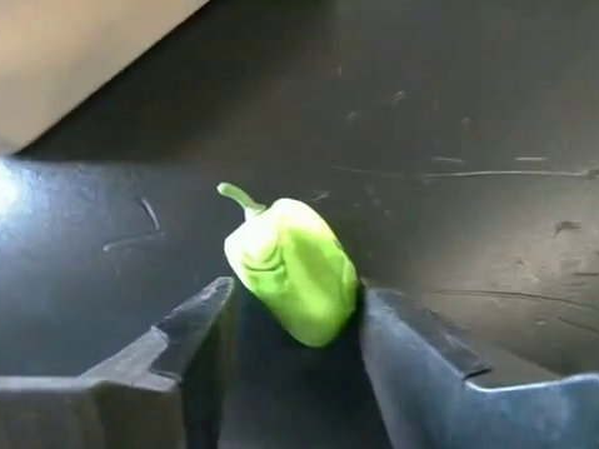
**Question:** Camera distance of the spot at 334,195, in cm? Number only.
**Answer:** 12.1

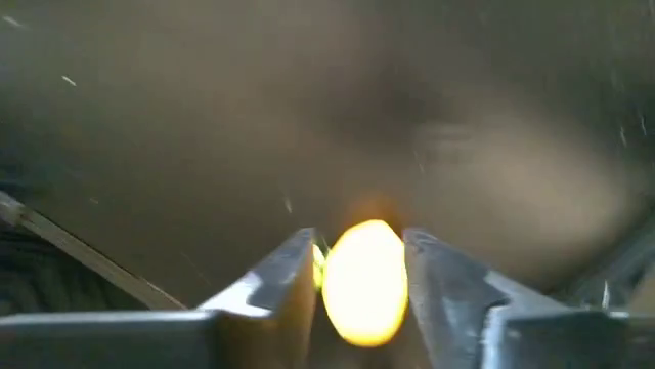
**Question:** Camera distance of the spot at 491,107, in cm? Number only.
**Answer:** 20.3

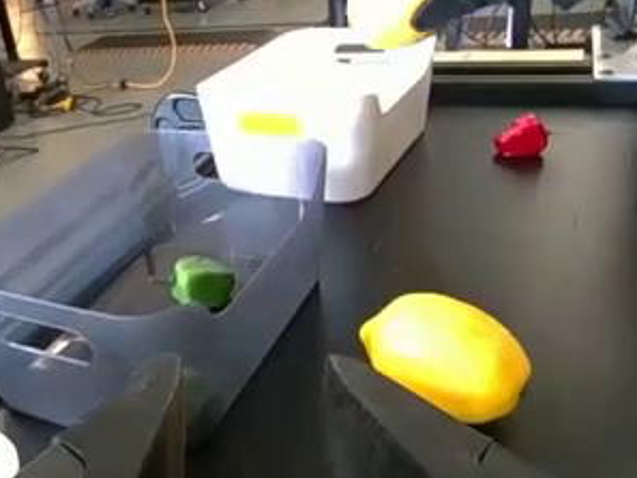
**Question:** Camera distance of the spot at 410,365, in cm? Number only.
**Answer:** 29.7

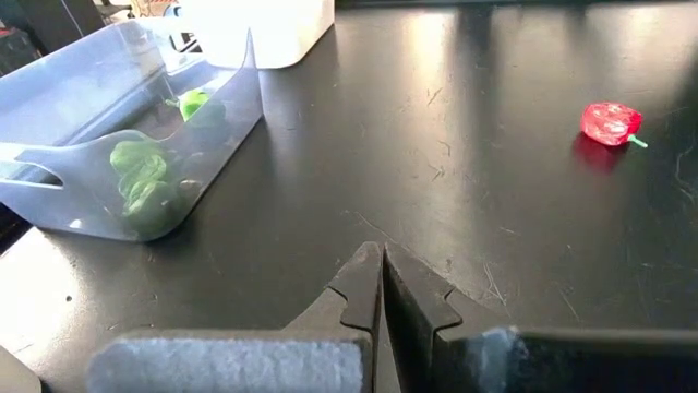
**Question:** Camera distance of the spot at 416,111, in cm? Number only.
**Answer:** 31.5

